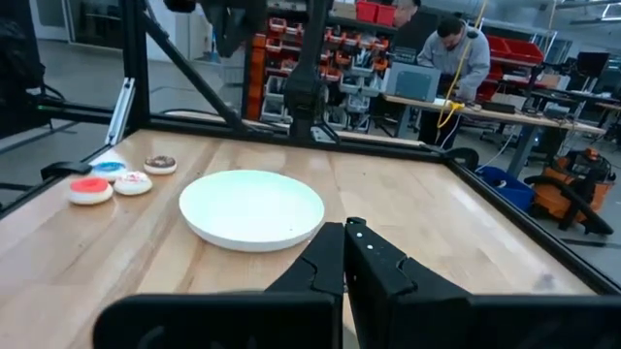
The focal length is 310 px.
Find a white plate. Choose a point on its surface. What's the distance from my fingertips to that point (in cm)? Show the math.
Where the fingertips would meet: pixel (342, 228), depth ≈ 10.9 cm
White plate: pixel (250, 209), depth ≈ 43.2 cm
Ahead = object depth - fingertip depth = 43.2 - 10.9 = 32.3 cm
Right of the fingertips ≈ -9.5 cm
Down from the fingertips ≈ 2.9 cm
Total distance = √(ahead² + right² + down²) = √(32.3² + (-9.5)² + 2.9²) = 33.8 cm
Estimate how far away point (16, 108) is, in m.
0.65
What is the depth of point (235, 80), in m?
2.32
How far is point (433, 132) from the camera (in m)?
2.48
